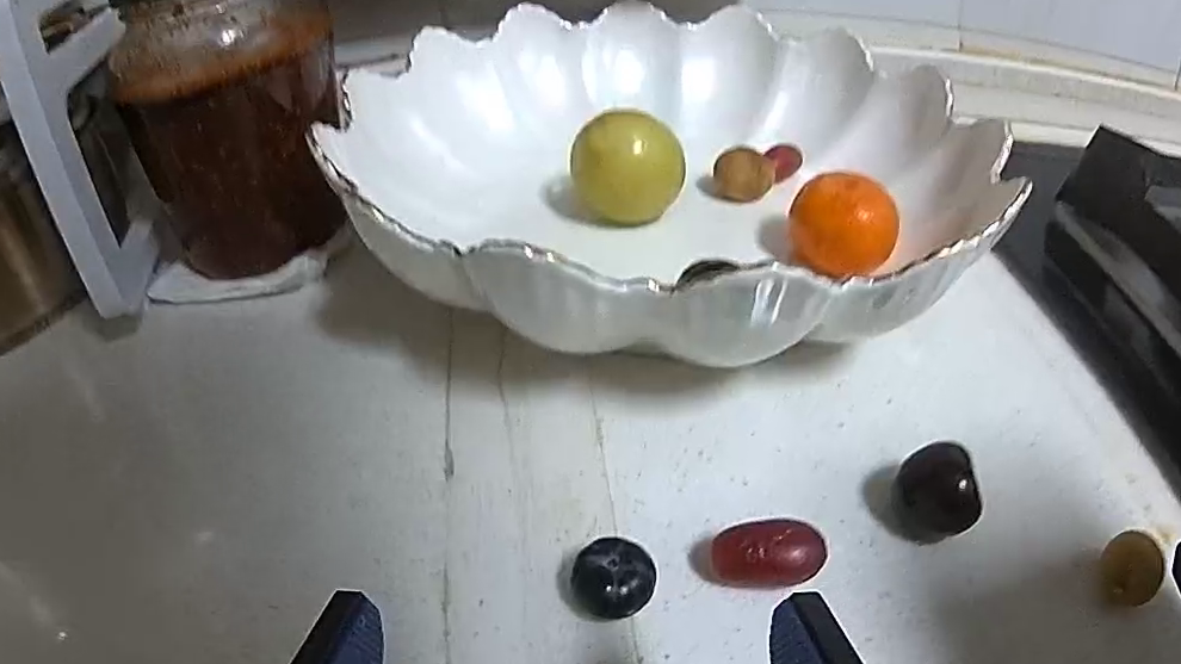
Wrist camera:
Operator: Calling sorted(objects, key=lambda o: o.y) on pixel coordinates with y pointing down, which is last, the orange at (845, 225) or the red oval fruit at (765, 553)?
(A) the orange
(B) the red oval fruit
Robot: B
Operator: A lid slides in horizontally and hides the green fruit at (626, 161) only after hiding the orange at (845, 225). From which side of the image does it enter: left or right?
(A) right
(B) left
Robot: A
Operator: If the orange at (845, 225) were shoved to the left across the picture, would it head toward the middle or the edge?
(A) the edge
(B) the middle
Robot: B
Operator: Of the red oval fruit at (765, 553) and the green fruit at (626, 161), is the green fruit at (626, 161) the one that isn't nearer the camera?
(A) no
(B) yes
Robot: B
